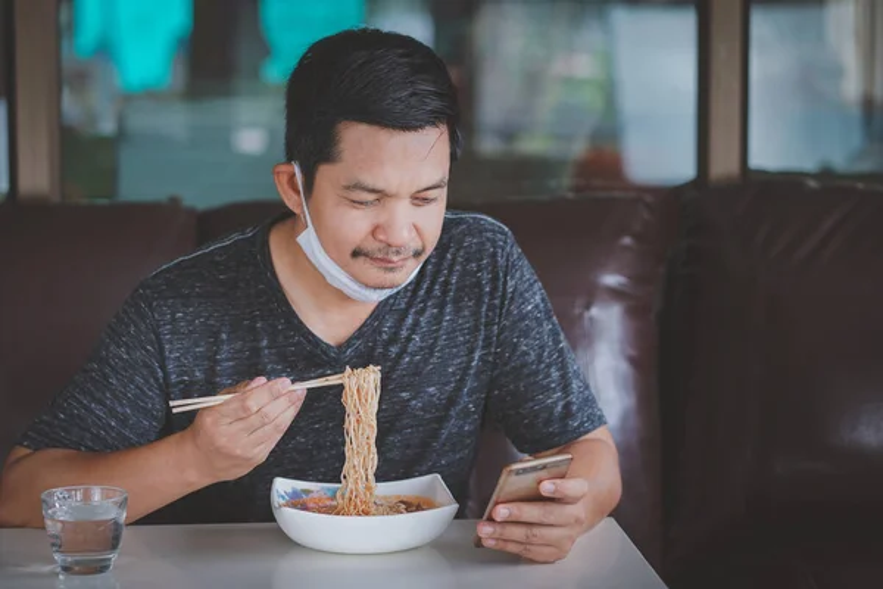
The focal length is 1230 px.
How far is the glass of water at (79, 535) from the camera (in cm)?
152.7
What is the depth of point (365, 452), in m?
1.772
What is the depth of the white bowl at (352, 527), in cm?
159.4
